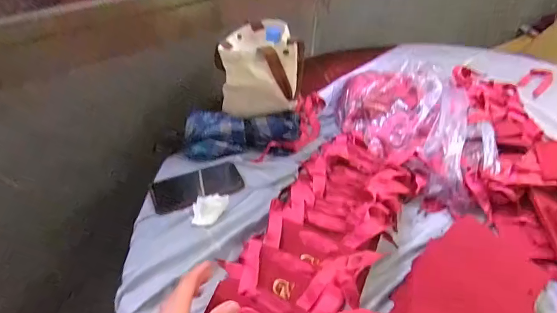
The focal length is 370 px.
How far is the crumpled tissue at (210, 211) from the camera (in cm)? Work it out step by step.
Edge pixels: (192, 206), (227, 206)
True span ~ 6.1 cm
Span in the image = 227 - 192 = 35 px
Depth = focal length * true span / span in the image = 370 * 6.1 / 35 = 64.5 cm
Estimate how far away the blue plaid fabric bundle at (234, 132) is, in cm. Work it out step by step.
Edge pixels: (184, 135), (299, 135)
True span ~ 23.4 cm
Span in the image = 299 - 184 = 115 px
Depth = focal length * true span / span in the image = 370 * 23.4 / 115 = 75.3 cm
